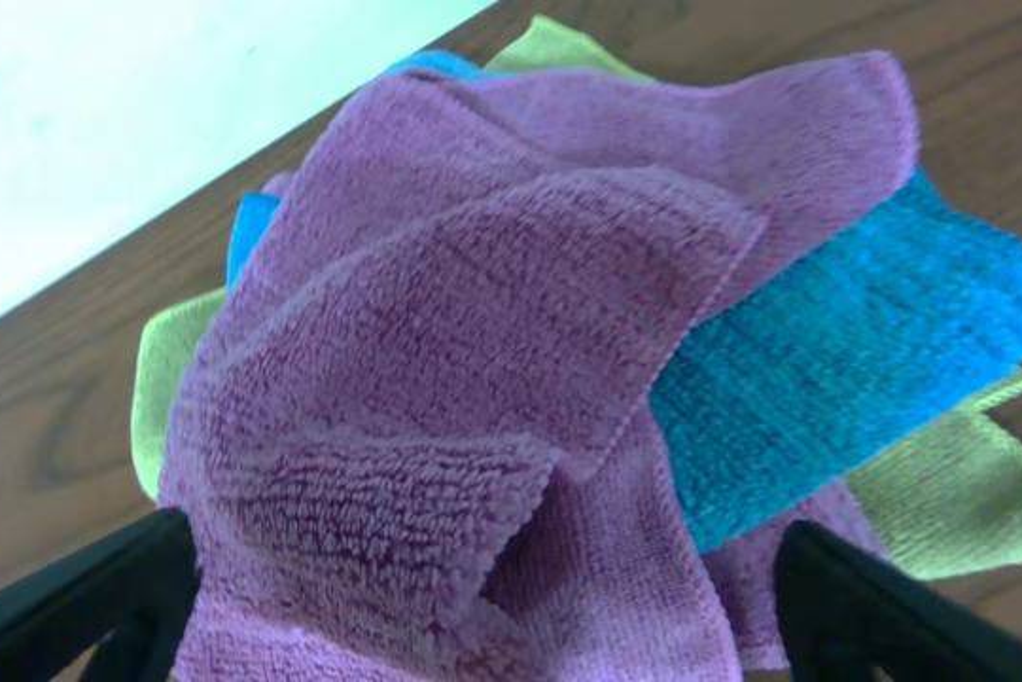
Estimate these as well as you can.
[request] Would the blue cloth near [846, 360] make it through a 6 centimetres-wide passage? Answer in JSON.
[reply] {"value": true}
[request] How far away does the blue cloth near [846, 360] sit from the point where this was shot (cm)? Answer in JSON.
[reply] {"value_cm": 13.5}
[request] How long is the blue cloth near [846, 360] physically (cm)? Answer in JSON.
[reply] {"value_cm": 9.3}
